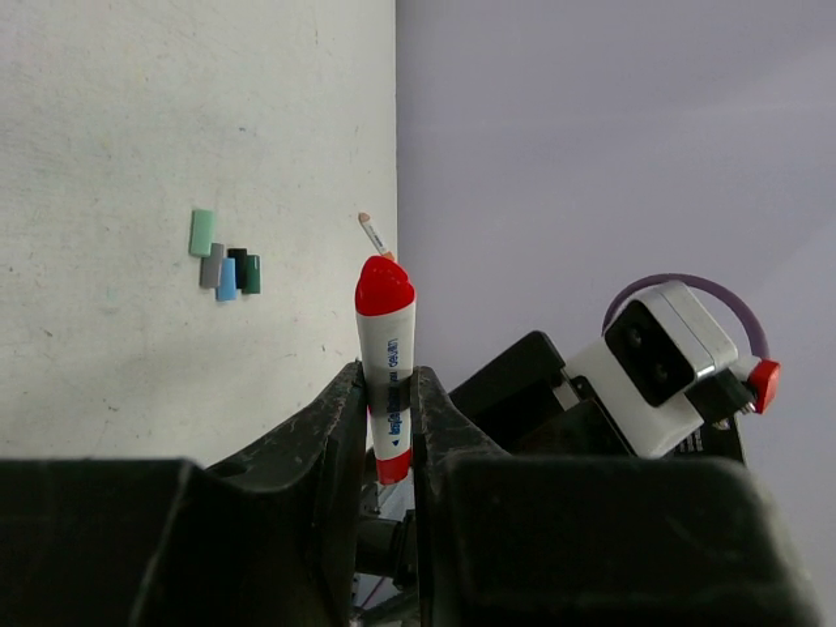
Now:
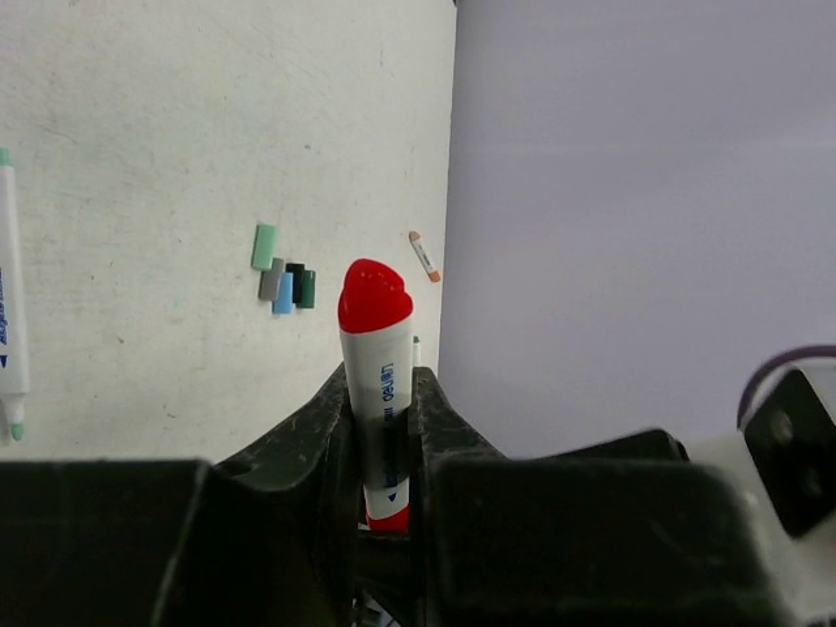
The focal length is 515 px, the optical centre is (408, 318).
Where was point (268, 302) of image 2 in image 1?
[210, 289]
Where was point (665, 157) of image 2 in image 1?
[607, 128]
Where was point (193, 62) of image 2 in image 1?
[107, 41]
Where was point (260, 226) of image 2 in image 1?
[196, 212]
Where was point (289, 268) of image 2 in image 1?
[230, 253]
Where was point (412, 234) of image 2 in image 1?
[361, 215]
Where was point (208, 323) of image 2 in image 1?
[146, 312]
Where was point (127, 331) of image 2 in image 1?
[55, 323]
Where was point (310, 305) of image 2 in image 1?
[256, 290]
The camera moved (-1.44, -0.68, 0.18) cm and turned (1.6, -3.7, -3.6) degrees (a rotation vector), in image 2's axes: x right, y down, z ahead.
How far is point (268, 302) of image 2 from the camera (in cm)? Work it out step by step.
Same point in image 1: (210, 289)
Lens distortion: small
With the camera's turn undone = (210, 289) rotated by (-1.6, 3.7, 3.6) degrees = (249, 293)
Shift in x = 249 − 268 = -19 px
Pixels from centre = 249 − 408 = -159 px
Depth = (focal length × move right − pixels from centre × move ahead) ÷ shift = (515 × (-1.44) − (-159) × 0.18) ÷ (-19) = (-741.6 − (-28.62)) ÷ (-19) = -712.98 ÷ (-19) = 37.5 cm
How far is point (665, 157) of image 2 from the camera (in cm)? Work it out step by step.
Same point in image 1: (607, 128)
Lens distortion: small
With the camera's turn undone = (607, 128) rotated by (-1.6, 3.7, 3.6) degrees = (656, 153)
Shift in x = 656 − 665 = -9 px, too small to triangulate
Depth by eye ≈ 73.2 cm
